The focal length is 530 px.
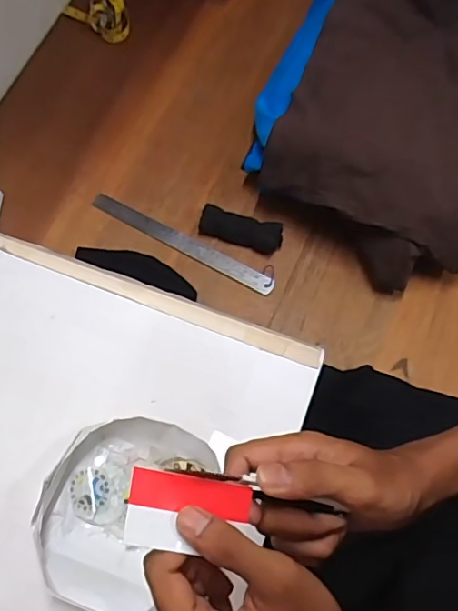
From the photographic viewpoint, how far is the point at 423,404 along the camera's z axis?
28.98 inches

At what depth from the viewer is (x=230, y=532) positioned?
277 millimetres

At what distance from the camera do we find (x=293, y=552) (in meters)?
0.327

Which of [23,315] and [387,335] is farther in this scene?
[387,335]

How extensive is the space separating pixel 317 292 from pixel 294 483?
0.554 m

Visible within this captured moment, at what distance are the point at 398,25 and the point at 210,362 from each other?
70.2 centimetres

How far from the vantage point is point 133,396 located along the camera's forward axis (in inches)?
22.06

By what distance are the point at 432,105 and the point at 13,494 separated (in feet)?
2.653

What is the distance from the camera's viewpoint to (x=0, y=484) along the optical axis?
0.527 metres

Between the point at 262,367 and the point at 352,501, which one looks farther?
the point at 262,367

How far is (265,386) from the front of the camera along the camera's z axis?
0.591 meters

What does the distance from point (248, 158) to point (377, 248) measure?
255 millimetres

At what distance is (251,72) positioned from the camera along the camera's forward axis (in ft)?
3.513

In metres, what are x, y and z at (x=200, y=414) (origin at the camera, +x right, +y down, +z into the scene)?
(-0.031, 0.119, 0.573)

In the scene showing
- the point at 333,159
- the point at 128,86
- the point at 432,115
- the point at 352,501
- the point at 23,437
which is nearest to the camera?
the point at 352,501

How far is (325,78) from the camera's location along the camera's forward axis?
0.857 m

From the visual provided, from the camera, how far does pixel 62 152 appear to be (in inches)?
35.58

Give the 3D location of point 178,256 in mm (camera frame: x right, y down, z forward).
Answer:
(-79, -74, 832)

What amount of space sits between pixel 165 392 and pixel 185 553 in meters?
0.298

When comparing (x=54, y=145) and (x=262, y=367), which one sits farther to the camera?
(x=54, y=145)

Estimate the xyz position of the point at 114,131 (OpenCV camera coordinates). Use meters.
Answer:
(-0.196, -0.294, 0.927)

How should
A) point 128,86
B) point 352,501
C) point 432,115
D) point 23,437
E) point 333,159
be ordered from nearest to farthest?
point 352,501
point 23,437
point 333,159
point 432,115
point 128,86

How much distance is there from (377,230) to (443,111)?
0.812 ft
